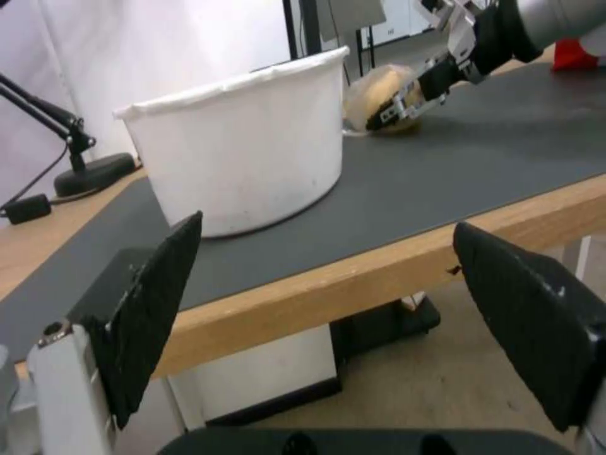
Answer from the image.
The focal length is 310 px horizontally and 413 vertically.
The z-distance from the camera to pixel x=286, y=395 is 44.0 inches.
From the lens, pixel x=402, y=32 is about 108.9 inches away.
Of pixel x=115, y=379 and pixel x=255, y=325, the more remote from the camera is pixel x=255, y=325.
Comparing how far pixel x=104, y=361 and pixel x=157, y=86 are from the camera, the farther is pixel x=157, y=86.
